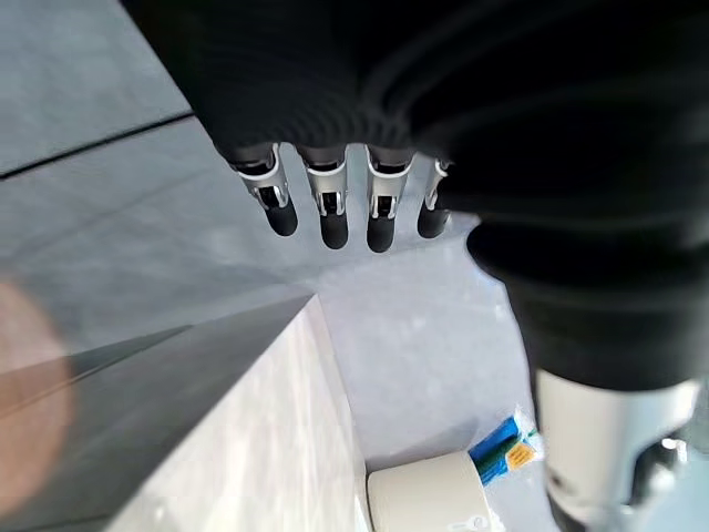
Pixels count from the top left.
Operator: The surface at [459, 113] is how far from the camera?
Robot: approximately 0.051 m
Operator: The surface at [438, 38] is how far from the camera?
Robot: approximately 0.043 m
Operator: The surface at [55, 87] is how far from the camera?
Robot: approximately 0.350 m
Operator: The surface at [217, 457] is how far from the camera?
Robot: approximately 0.120 m
